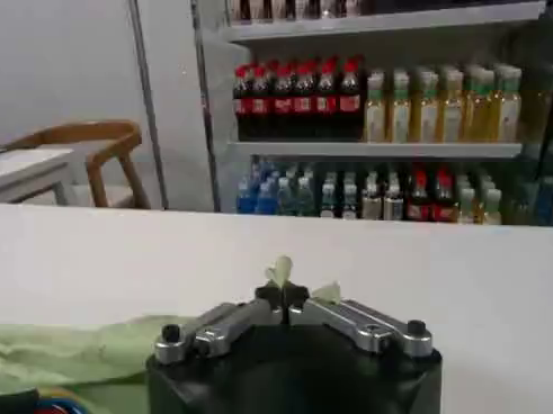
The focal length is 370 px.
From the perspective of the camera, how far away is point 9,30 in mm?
1983

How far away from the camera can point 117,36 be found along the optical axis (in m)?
1.854

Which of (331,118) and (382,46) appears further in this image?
(382,46)

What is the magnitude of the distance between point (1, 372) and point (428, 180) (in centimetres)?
122.7

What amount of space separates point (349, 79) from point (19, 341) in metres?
1.066

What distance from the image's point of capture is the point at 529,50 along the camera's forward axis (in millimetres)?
1037

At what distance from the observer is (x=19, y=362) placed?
28.7 cm

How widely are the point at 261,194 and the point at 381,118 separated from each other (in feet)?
1.548

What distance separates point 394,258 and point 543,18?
3.189ft

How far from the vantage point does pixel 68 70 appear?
6.550 feet

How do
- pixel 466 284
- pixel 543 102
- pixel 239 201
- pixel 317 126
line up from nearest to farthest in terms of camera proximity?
pixel 466 284, pixel 543 102, pixel 317 126, pixel 239 201

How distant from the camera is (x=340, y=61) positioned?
4.699 ft

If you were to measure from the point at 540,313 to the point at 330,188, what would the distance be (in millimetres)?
963

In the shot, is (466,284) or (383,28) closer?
(466,284)

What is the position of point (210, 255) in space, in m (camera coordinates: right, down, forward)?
(-0.077, 0.056, 0.428)

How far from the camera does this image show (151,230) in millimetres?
502

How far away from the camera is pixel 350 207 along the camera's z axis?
125.9 centimetres

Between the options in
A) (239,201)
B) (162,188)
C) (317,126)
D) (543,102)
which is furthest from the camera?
(162,188)

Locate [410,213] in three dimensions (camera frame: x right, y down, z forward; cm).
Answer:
(43.5, 2.0, 121.5)

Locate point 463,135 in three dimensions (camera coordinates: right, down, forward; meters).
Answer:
(0.556, -0.212, 1.114)

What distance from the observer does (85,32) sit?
1.890m

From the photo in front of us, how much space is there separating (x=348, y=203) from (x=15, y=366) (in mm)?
1079
